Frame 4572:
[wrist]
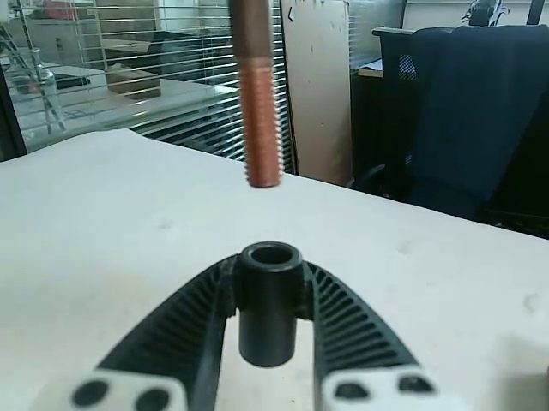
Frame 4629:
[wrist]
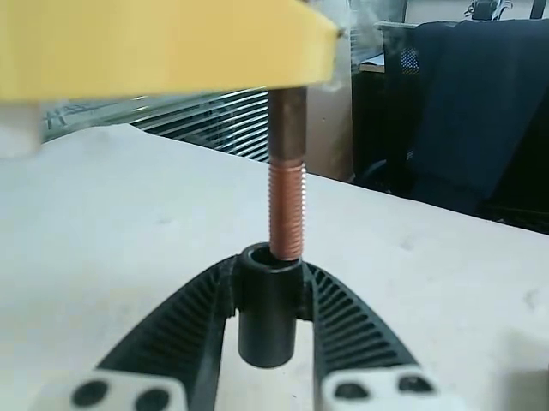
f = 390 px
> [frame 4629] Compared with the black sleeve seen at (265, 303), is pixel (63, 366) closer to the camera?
nope
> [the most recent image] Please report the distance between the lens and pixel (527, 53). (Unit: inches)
22.8
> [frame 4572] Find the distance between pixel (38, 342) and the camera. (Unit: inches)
10.8
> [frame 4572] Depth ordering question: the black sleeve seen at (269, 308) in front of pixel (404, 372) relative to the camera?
nope
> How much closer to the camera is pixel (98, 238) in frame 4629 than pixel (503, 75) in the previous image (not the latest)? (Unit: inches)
8.5
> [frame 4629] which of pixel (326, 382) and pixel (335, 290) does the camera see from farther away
pixel (335, 290)
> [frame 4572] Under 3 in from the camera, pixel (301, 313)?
nope
